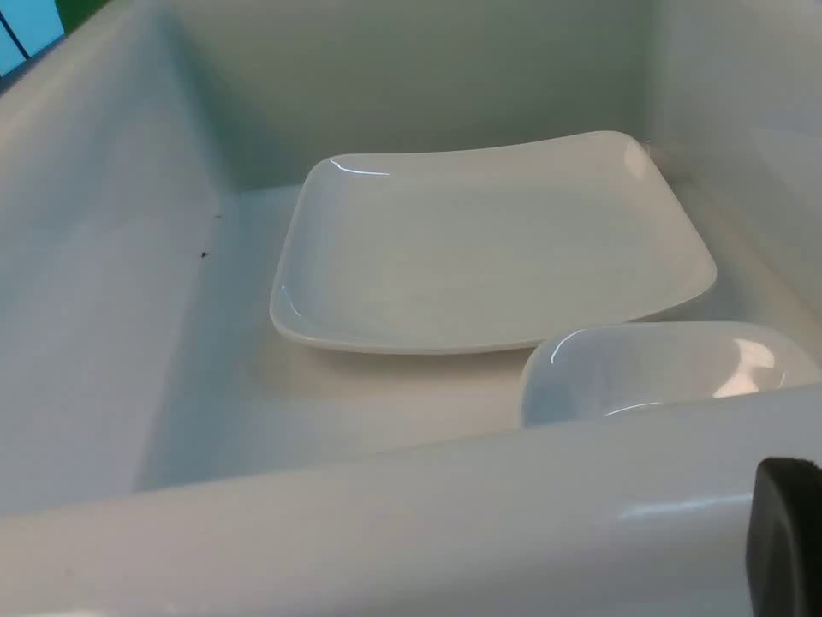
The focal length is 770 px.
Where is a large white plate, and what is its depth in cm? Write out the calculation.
Position in the image: (473, 249)
Edges: (278, 265), (693, 227)
Span in pixels = √((693 - 278)² + (265 - 227)²) = 417 px
Real span ≈ 24.9 cm
Depth = focal length · real span / span in pixels = 770 · 24.9 / 417 = 46.0 cm
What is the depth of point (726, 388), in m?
0.33
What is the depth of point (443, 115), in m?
0.58
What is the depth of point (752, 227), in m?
0.47
